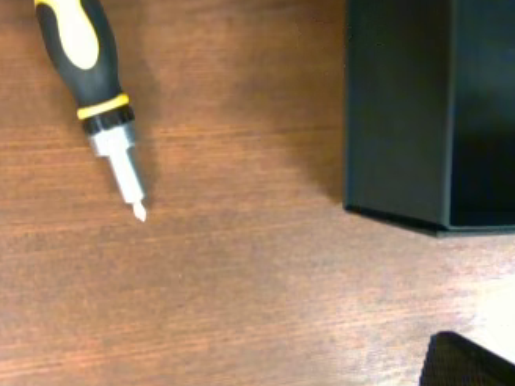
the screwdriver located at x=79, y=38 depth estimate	8.5in
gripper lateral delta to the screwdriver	left by 1.8in
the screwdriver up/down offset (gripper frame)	up by 1.2in
